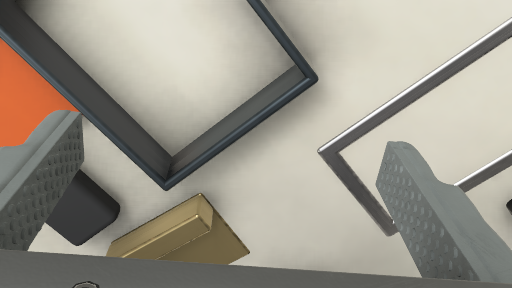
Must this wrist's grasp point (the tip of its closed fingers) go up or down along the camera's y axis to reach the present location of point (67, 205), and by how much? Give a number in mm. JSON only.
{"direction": "down", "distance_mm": 46}

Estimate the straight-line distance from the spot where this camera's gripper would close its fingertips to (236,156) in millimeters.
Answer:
192

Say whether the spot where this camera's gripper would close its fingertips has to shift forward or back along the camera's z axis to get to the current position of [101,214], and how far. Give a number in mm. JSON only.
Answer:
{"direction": "forward", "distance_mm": 186}

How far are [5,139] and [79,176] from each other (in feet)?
0.19

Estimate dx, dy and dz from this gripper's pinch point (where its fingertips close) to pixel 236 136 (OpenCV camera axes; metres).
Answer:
(-0.006, -0.007, 0.141)

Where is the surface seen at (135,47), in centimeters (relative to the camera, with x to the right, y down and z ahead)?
(-8.6, -6.9, 31.2)

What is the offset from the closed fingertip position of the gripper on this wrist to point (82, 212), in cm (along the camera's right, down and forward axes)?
(-13.0, 5.2, 18.4)

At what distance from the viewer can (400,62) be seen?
0.32 m

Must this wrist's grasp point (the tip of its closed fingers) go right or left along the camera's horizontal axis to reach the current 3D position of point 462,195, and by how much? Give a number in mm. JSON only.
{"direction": "right", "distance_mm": 70}

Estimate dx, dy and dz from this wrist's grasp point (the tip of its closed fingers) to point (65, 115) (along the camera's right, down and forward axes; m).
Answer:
(-0.057, -0.012, -0.015)

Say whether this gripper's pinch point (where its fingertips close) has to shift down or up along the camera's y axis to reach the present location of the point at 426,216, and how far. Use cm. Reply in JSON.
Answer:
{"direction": "down", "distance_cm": 1.9}

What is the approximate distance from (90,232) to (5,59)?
5.78 inches

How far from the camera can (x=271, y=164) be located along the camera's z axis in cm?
36.0

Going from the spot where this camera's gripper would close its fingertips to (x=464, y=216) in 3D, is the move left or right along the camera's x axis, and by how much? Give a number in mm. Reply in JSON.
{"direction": "right", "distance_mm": 66}

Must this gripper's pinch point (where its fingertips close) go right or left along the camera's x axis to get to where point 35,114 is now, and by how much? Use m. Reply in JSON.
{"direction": "left", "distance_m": 0.152}

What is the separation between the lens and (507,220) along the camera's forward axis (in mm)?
395

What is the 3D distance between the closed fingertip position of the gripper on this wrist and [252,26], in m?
0.17

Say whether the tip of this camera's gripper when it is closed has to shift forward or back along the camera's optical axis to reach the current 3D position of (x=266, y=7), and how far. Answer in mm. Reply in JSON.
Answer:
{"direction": "forward", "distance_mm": 107}

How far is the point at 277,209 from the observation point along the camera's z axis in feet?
1.25
